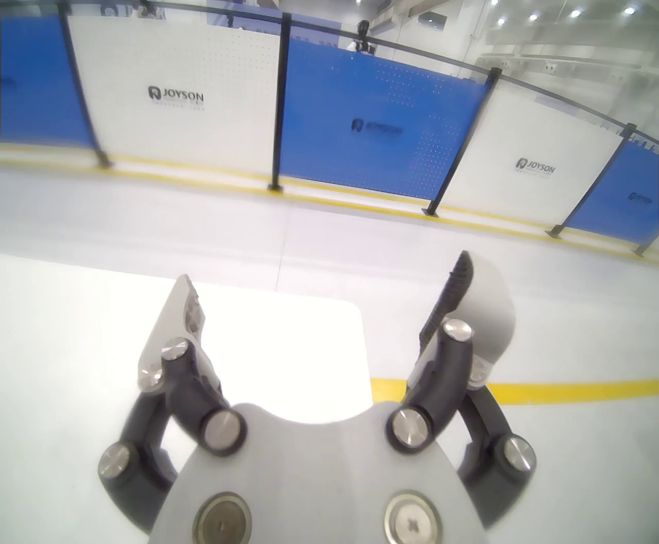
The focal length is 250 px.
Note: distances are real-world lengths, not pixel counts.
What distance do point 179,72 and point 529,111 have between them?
255.3 centimetres

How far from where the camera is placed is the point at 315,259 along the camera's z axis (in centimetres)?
154.1

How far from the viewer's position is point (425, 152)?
197.8 cm

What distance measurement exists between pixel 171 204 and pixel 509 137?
2632mm

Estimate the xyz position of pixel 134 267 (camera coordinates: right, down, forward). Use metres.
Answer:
(-1.018, 0.033, 1.282)

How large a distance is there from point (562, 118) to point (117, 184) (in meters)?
3.469

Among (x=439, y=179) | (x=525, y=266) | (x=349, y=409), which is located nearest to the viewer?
(x=349, y=409)

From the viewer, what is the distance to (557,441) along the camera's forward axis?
3.222 feet

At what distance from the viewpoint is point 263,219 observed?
173.8 centimetres

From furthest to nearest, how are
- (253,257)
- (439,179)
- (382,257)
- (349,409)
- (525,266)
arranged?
(439,179) > (525,266) > (382,257) > (253,257) > (349,409)

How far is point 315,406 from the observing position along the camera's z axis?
34.8 centimetres

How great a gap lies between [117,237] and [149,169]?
0.838m

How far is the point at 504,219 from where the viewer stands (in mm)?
2390

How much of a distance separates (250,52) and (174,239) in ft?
4.271

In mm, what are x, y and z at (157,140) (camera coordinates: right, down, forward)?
(-1323, -949, 1883)

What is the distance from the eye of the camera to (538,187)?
2.161 metres

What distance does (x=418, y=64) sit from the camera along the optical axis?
5.361 ft

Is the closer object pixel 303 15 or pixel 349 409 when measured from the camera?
pixel 349 409

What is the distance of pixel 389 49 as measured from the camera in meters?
1.584

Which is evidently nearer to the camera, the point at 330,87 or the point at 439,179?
the point at 330,87

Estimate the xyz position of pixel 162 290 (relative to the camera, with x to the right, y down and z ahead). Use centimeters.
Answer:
(-30.2, 5.4, 45.1)

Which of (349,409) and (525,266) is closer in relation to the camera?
(349,409)

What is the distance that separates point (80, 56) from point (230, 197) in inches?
53.30
